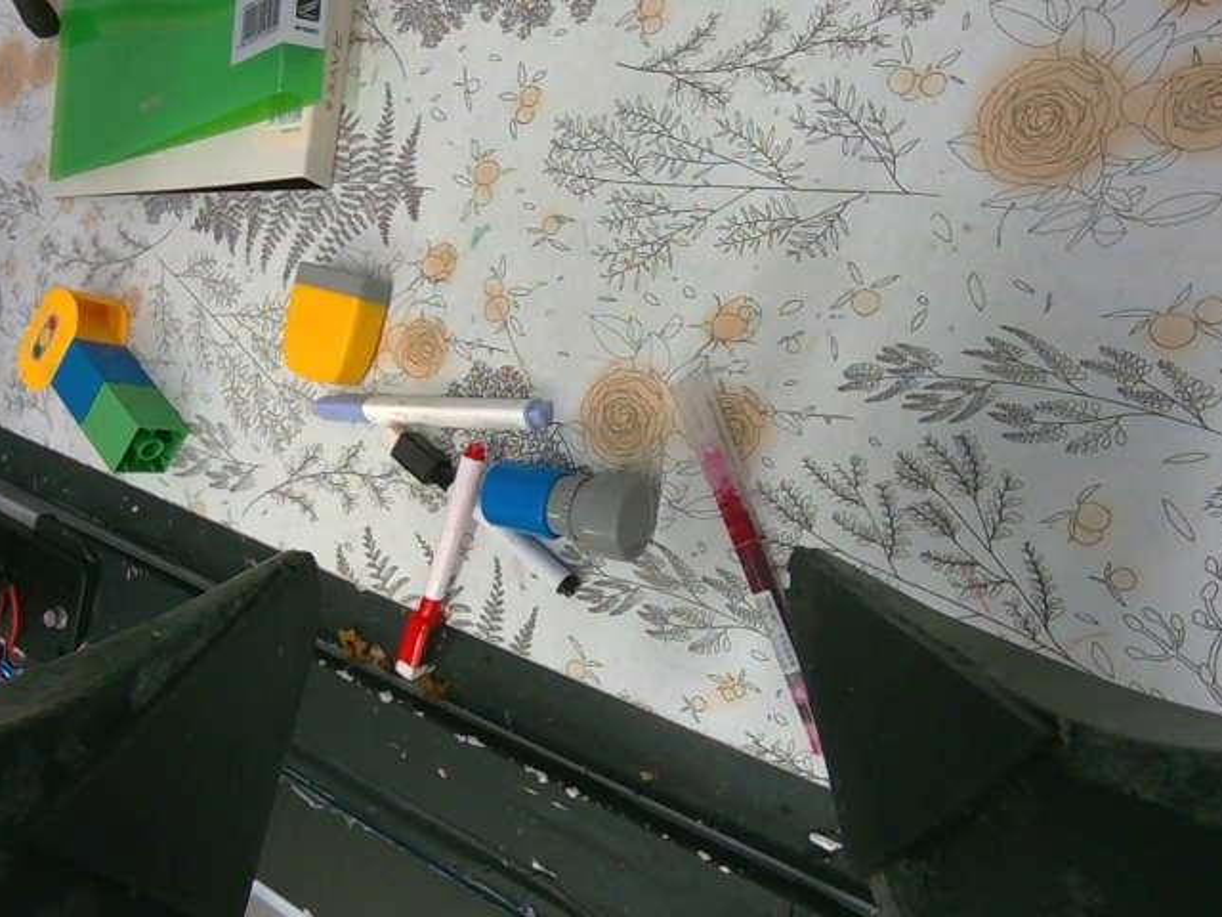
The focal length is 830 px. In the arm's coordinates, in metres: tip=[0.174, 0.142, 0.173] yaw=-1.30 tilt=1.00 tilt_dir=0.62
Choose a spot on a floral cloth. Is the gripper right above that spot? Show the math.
Floral cloth: at (972, 218)
Going straight down, the gripper lands at: (781, 533)
Error right in the image ≈ 0.065 m
Error up in the image ≈ 0.104 m
Image right, in the arm's axes = (cos(yaw), sin(yaw)) = (cos(-1.30), sin(-1.30)) = (0.267, -0.964)
Image up, in the arm's axes = (-sin(yaw), cos(yaw)) = (0.964, 0.267)
Move = error right * image right + error up * image up = 0.065 * (0.267, -0.964) + 0.104 * (0.964, 0.267) = (0.118, -0.035) m
New position = tip + move = (0.174, 0.142) + (0.118, -0.035) = (0.292, 0.107) m
Distance to move = sqrt(0.118^2 + (-0.035)^2) = 0.123 m
Lined up (within 0.02 m)? 0.123 >= 0.02, so no
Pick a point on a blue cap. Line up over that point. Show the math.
Blue cap: at (516, 486)
Going straight down, the gripper lands at: (781, 533)
Error right in the image ≈ -0.096 m
Error up in the image ≈ 0.018 m
Image right, in the arm's axes = (cos(yaw), sin(yaw)) = (cos(-1.30), sin(-1.30)) = (0.267, -0.964)
Image up, in the arm's axes = (-sin(yaw), cos(yaw)) = (0.964, 0.267)
Move = error right * image right + error up * image up = -0.096 * (0.267, -0.964) + 0.018 * (0.964, 0.267) = (-0.008, 0.097) m
New position = tip + move = (0.174, 0.142) + (-0.008, 0.097) = (0.166, 0.239) m
Distance to move = sqrt((-0.008)^2 + 0.097^2) = 0.097 m
Lined up already (within 0.02 m)? 0.097 >= 0.02, so no
